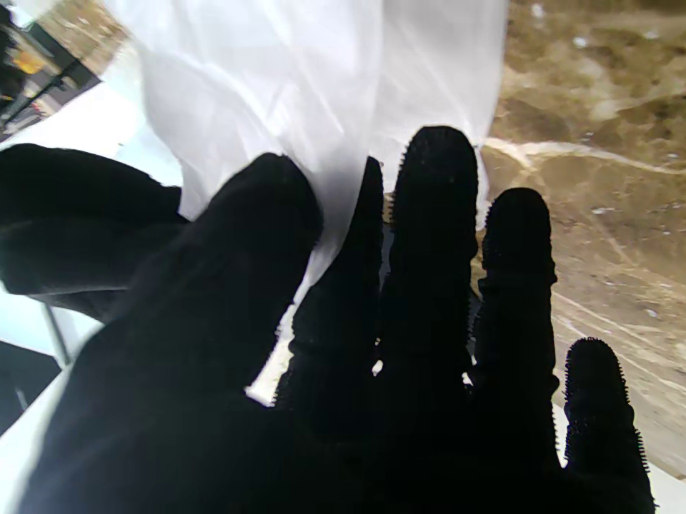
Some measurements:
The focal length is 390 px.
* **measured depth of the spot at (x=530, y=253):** 11 cm
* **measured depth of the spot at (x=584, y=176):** 12 cm
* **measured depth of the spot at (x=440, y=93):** 13 cm
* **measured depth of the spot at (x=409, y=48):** 12 cm
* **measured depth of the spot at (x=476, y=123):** 14 cm
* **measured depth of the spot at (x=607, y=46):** 8 cm
